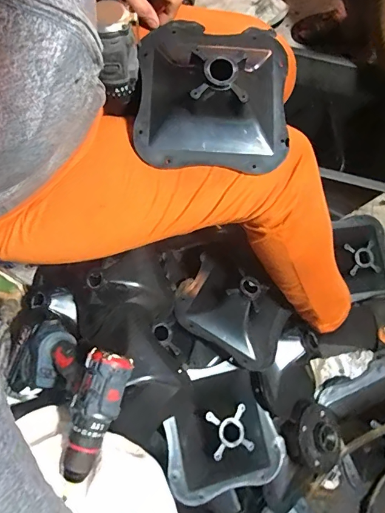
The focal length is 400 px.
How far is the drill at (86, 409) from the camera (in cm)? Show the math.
Edges: (129, 358), (66, 480)
True size ~ 20.1 cm
Size in pixels = sqrt((129 - 66)**2 + (480 - 358)**2) = 137 px
Depth = focal length * true size / size in pixels = 400 * 20.1 / 137 = 58.7 cm
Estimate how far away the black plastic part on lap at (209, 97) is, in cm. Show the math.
Edges: (132, 124), (287, 124)
True size ~ 18.2 cm
Size in pixels = 287 - 132 = 155 px
Depth = focal length * true size / size in pixels = 400 * 18.2 / 155 = 47.0 cm
